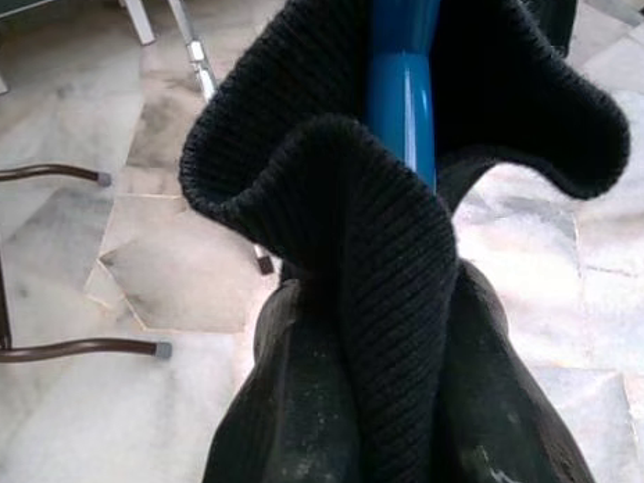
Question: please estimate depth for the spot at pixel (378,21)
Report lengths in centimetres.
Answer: 7 centimetres

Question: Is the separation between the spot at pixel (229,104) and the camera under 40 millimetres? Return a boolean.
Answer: false

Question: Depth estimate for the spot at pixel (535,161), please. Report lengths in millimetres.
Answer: 77 millimetres

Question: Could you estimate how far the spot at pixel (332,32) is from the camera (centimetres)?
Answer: 7 centimetres

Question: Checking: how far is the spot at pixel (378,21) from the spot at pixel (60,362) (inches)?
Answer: 39 inches

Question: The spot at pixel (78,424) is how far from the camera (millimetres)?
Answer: 860 millimetres

